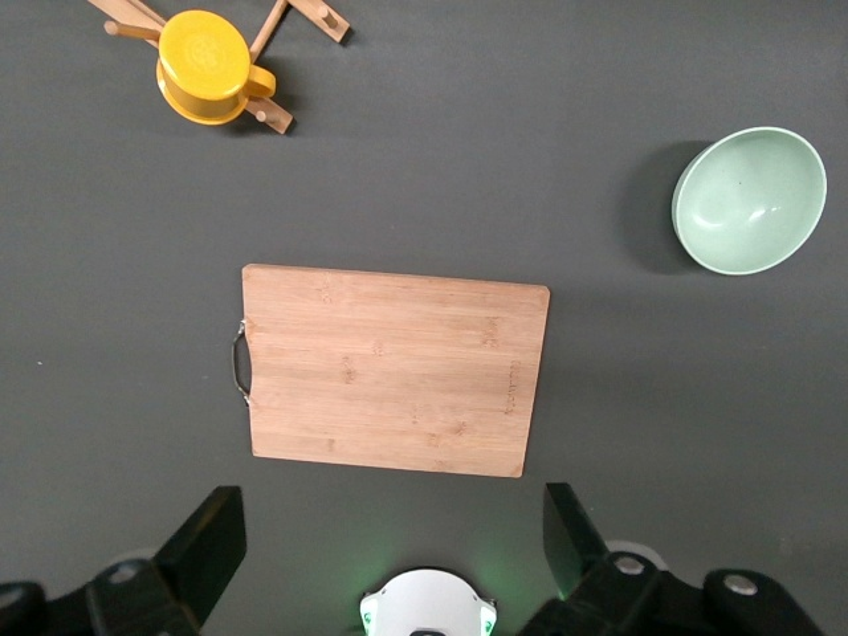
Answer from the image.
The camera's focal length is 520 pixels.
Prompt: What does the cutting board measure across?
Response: 0.326 metres

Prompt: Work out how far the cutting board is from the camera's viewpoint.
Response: 0.583 metres

